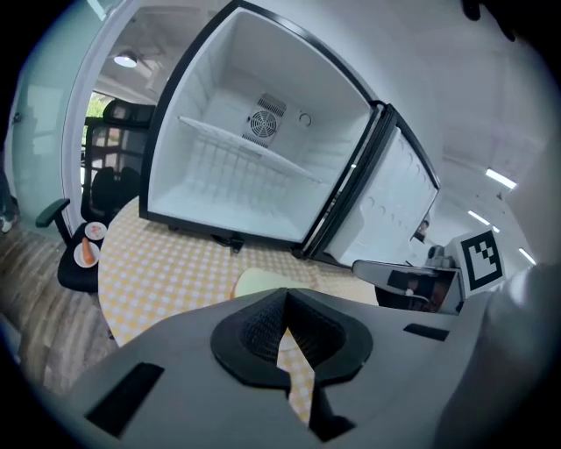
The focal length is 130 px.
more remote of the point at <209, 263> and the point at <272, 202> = The point at <272, 202>.
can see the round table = Yes.
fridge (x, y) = <253, 157>
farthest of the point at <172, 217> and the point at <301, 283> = The point at <301, 283>.
